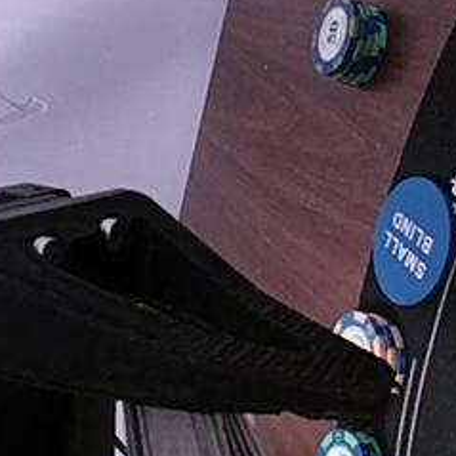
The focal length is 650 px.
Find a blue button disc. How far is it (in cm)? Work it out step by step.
Location: (416, 229)
Endpoints: (414, 178), (414, 304)
Span in pixels = 304 - 178 = 126 px
Physical span: about 4.8 cm
Distance from the camera = focal length * physical span / span in pixels = 650 * 4.8 / 126 = 24.8 cm
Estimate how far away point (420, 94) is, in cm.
25.3
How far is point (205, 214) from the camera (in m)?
0.488
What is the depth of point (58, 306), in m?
0.098
